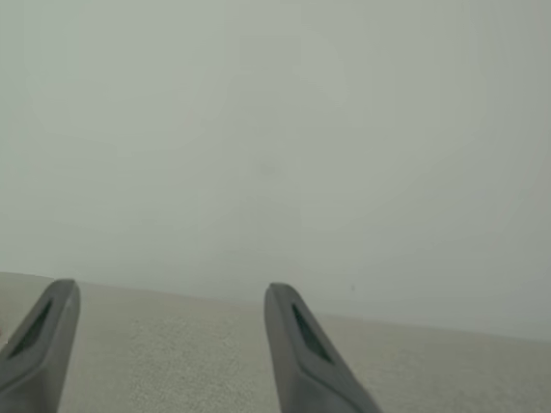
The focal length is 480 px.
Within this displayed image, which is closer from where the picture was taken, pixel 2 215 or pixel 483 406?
pixel 483 406

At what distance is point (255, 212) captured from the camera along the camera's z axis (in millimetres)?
659

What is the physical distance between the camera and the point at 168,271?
729 mm

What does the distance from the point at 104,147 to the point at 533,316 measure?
59.7 cm

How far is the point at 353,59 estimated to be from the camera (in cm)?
57.1

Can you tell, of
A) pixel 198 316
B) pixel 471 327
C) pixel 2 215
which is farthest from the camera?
pixel 2 215

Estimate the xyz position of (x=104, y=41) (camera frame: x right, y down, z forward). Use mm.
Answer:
(-236, -230, 638)

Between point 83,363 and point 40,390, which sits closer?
point 40,390

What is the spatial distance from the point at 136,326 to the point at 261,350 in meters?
0.108

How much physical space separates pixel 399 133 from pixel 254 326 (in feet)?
1.009

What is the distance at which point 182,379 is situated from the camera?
1.003ft

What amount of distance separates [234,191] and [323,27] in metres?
0.231

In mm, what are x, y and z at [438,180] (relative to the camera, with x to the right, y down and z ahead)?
(179, -28, 589)

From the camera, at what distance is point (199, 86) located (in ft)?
2.047

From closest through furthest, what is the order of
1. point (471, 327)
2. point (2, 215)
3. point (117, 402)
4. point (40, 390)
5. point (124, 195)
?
1. point (40, 390)
2. point (117, 402)
3. point (471, 327)
4. point (124, 195)
5. point (2, 215)

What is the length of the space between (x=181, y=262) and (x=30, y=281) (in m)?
0.265

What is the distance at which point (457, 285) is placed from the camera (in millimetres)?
621

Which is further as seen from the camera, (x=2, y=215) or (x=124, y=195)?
(x=2, y=215)

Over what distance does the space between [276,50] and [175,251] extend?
0.322m

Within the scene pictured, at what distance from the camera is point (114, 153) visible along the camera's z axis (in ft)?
2.257

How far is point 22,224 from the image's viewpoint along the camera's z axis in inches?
30.92

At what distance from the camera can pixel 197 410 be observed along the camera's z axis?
0.278m

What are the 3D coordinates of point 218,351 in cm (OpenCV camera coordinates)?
(-4.2, 10.6, 34.2)
